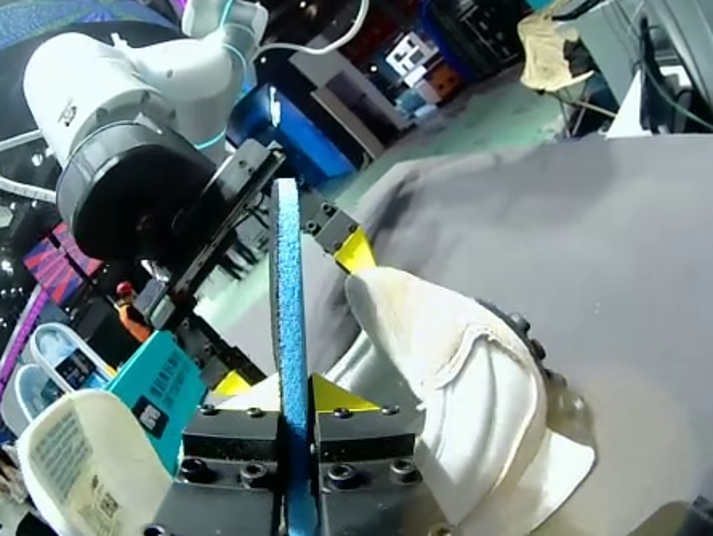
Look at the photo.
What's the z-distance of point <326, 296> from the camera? approximately 49.8 cm
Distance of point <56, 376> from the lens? approximately 351.5 cm
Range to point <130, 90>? approximately 16.1 cm
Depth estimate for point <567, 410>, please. approximately 12.9 cm
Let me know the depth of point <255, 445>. approximately 7.2 cm
